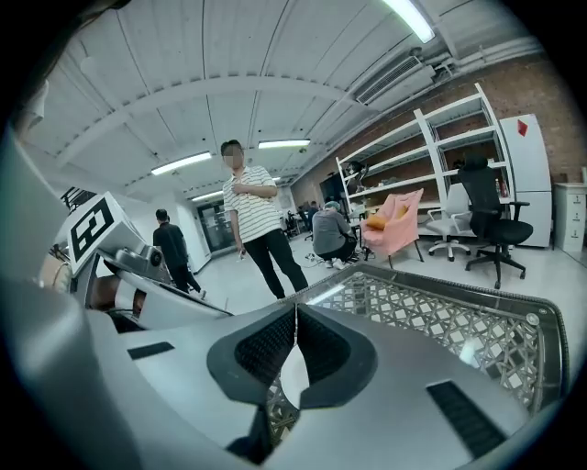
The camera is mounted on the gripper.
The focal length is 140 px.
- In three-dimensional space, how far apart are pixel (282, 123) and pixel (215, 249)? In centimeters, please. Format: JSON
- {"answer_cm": 493}
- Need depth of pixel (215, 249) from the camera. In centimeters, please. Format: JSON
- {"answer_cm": 511}
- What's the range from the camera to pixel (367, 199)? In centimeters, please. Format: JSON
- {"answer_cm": 290}
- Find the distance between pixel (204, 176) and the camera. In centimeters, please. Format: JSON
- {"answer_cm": 370}
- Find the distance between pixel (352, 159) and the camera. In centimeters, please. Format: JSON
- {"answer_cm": 285}
